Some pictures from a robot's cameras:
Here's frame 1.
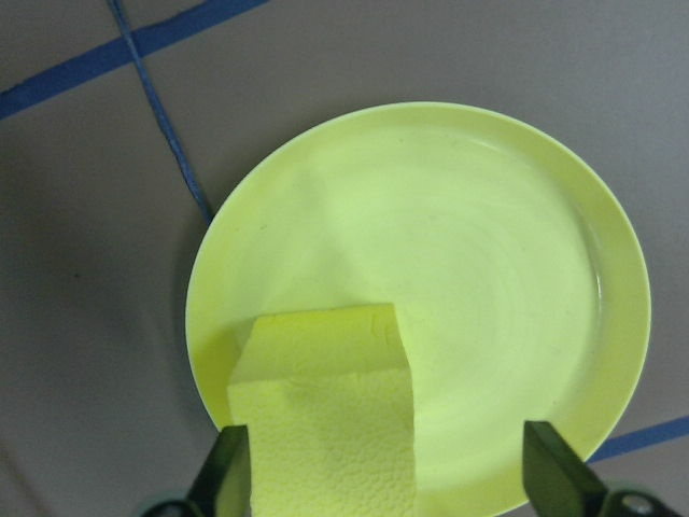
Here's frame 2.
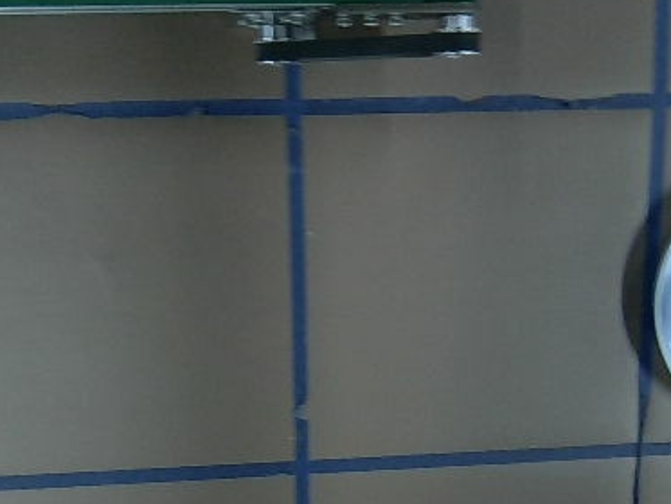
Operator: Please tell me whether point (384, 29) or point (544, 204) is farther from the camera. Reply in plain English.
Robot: Point (544, 204).
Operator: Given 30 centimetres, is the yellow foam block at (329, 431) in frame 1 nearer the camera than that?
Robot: Yep
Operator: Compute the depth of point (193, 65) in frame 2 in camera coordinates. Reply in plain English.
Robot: About 52.5 centimetres from the camera.
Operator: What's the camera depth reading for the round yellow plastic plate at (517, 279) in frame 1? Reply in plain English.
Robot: 22.7 centimetres.
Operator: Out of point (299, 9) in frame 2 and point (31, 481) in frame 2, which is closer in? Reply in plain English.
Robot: That's point (299, 9) in frame 2.
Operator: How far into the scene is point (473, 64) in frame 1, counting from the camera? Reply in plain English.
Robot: The depth is 20.1 centimetres.
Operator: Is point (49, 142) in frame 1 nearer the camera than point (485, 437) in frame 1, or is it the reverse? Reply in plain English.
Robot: Point (49, 142) in frame 1 is the nearer one.
